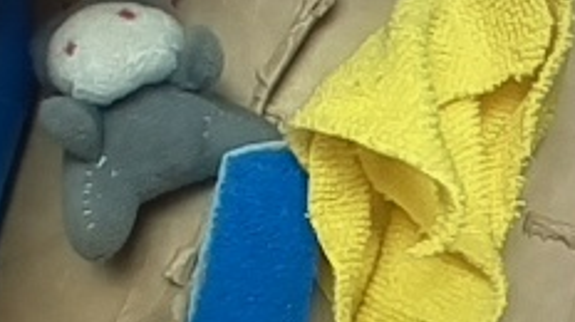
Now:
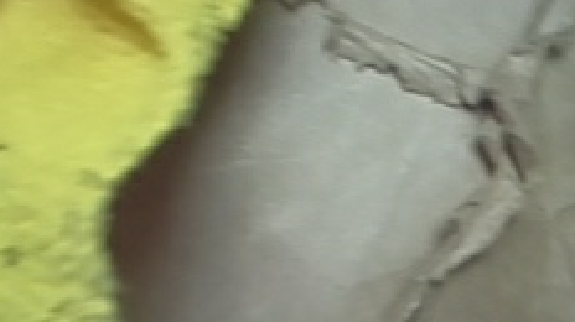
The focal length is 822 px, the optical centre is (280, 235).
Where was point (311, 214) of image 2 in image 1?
[526, 319]
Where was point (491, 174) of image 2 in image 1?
out of view
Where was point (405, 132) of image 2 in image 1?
[571, 270]
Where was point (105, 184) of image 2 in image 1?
out of view
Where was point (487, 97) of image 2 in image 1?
out of view
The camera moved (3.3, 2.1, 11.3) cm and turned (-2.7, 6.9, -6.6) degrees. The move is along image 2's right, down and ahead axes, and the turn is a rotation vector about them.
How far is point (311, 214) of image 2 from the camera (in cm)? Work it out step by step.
In image 1: (526, 319)
Lens distortion: small
Without the rotation = (526, 319) rotated by (2.7, -6.9, 6.6) degrees = (412, 300)
Parallax in x = 412 − 311 = 101 px
Pixels from centre = 412 − 280 = 132 px
Depth = (focal length × move right − pixels from centre × move ahead) ÷ parallax = (822 × 3.3 − 132 × 11.3) ÷ 101 = (2712.6 − 1491.6) ÷ 101 = 1221 ÷ 101 = 12.1 cm
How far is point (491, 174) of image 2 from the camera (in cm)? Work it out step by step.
In image 1: out of view, so can't triangulate
Depth ≈ 11.8 cm
